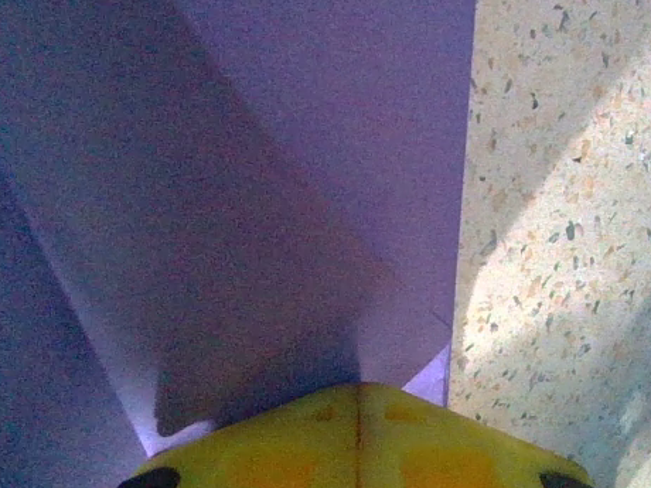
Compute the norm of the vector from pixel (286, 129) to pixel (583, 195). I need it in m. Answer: 0.078 m
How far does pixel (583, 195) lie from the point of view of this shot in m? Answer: 0.117 m
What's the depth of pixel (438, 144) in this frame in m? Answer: 0.083 m
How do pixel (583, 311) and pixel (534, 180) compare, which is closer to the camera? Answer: pixel (534, 180)
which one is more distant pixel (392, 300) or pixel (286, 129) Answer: pixel (392, 300)
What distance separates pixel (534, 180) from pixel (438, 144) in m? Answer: 0.032 m
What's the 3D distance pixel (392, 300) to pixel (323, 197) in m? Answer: 0.024 m
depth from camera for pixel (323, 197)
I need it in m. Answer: 0.075 m
